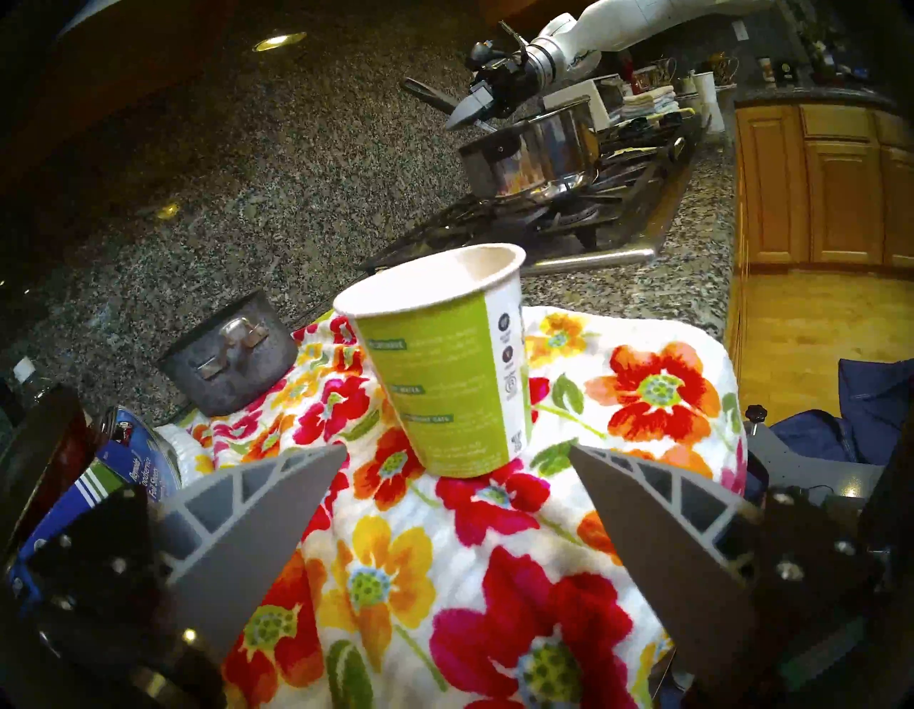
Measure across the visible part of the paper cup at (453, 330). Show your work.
Real size ≈ 11.6 cm
Edges: (419, 258), (514, 457)
Size in the image = sqrt((514 - 419)^2 + (457 - 258)^2) = 221 px
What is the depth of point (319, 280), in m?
0.65
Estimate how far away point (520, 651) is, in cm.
10.3
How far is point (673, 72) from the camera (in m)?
1.51
